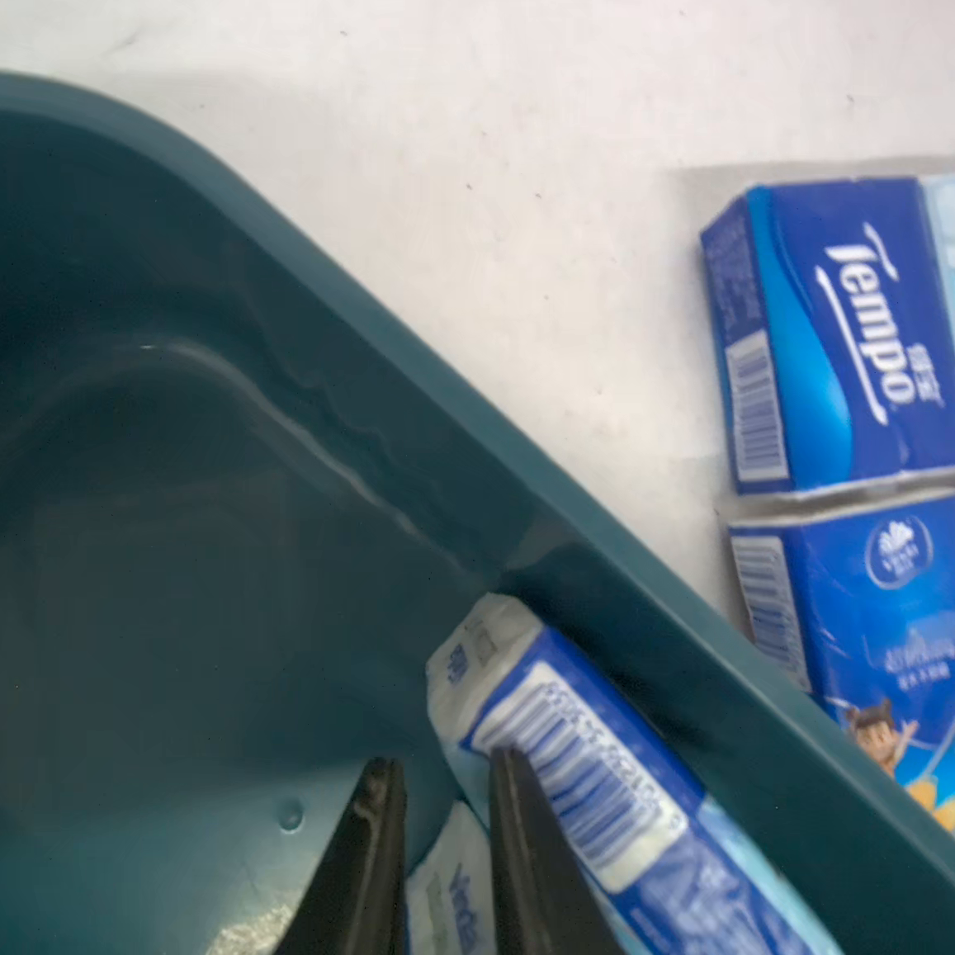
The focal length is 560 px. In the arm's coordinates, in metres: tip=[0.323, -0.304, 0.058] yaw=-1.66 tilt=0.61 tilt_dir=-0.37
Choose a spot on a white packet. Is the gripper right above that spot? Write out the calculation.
White packet: pixel (456, 887)
Going straight down, the gripper lands at: (401, 708)
Gap right in the picture ≈ 0.006 m
Gap up in the picture ≈ -0.024 m
Picture right, in the arm's axes = (cos(yaw), sin(yaw)) = (cos(-1.66), sin(-1.66)) = (-0.089, -0.996)
Picture up, in the arm's axes = (-sin(yaw), cos(yaw)) = (0.996, -0.089)
Move = gap right · picture right + gap up · picture up = 0.006 · (-0.089, -0.996) + (-0.024) · (0.996, -0.089) = (-0.024, -0.004) m
New position = tip + move = (0.323, -0.304) + (-0.024, -0.004) = (0.299, -0.308) m
Length of the move = √((-0.024)² + (-0.004)²) = 0.024 m
Lined up (within 0.02 m)? 0.024 ≥ 0.02, so no
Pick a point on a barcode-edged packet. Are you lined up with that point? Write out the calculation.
Barcode-edged packet: pixel (573, 763)
Going straight down, the gripper lands at: (401, 708)
Gap right in the picture ≈ 0.021 m
Gap up in the picture ≈ 0.004 m
Picture right, in the arm's axes = (cos(yaw), sin(yaw)) = (cos(-1.66), sin(-1.66)) = (-0.089, -0.996)
Picture up, in the arm's axes = (-sin(yaw), cos(yaw)) = (0.996, -0.089)
Move = gap right · picture right + gap up · picture up = 0.021 · (-0.089, -0.996) + 0.004 · (0.996, -0.089) = (0.002, -0.021) m
New position = tip + move = (0.323, -0.304) + (0.002, -0.021) = (0.325, -0.325) m
Length of the move = √(0.002² + (-0.021)²) = 0.021 m
Lined up (within 0.02 m)? 0.021 ≥ 0.02, so no
